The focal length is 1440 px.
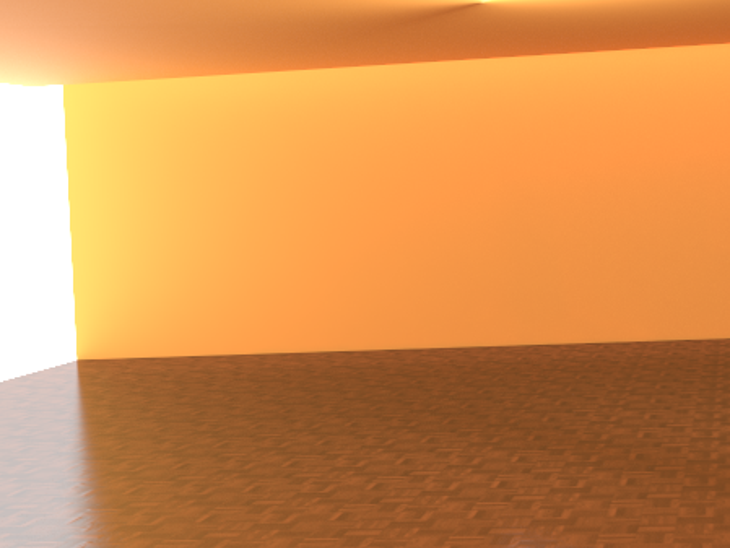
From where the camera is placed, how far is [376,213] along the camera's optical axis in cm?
892

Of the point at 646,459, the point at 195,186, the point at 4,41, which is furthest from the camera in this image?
the point at 195,186

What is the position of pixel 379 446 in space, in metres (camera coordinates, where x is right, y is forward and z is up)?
(0.06, 5.59, -0.66)

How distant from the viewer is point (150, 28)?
621cm

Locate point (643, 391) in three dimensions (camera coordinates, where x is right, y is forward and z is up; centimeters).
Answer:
(127, 656, -54)

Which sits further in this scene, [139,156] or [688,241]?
[139,156]

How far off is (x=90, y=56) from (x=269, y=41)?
0.97 meters

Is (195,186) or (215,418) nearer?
(215,418)

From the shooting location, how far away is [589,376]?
7.17 meters

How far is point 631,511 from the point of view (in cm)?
422

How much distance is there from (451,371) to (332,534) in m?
3.55

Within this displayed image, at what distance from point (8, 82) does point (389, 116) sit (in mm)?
2221

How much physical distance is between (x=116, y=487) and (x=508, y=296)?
4037mm

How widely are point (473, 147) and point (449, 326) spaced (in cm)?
110

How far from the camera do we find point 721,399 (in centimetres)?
618

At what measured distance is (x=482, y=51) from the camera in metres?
7.80

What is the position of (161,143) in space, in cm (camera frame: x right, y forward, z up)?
(-127, 924, 82)

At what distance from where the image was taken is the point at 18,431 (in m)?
6.58

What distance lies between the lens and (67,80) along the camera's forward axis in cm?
862

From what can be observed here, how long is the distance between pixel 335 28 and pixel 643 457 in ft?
8.27

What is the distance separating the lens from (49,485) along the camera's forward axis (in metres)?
5.27

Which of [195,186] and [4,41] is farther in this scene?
[195,186]

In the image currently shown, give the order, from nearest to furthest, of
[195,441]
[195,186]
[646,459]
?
[646,459], [195,441], [195,186]
